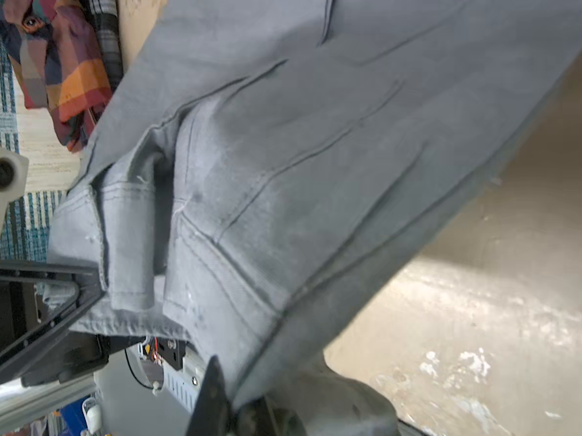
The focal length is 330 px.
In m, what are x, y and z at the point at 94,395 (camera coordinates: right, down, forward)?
(-0.437, 0.369, 0.695)

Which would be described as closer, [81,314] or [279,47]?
[81,314]

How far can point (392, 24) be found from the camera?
174 mm

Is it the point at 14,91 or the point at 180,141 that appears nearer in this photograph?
the point at 180,141

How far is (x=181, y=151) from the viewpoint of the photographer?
0.145m

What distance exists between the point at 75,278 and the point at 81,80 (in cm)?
31.4

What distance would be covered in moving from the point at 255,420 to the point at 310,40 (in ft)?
0.647

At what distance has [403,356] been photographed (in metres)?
0.224

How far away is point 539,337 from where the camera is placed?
180 mm

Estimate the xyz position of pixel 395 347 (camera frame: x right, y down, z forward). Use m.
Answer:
(0.061, 0.073, 0.226)

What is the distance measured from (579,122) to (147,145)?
0.604 feet

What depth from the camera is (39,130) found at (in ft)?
1.856

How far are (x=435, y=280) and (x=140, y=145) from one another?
17.2 centimetres

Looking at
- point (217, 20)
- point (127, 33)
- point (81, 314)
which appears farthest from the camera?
point (127, 33)

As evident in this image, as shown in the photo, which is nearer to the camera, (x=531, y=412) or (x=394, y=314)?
(x=531, y=412)

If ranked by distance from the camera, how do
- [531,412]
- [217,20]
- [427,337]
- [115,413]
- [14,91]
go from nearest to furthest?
[531,412]
[427,337]
[217,20]
[14,91]
[115,413]

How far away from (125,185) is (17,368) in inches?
4.47

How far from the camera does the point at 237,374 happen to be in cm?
8.0

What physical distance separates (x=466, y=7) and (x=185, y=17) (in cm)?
22.5

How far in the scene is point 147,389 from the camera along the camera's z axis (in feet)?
1.621

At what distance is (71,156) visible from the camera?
24.36 inches

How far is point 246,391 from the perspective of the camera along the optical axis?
78 millimetres

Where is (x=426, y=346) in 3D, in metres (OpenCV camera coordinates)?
(0.074, 0.068, 0.214)
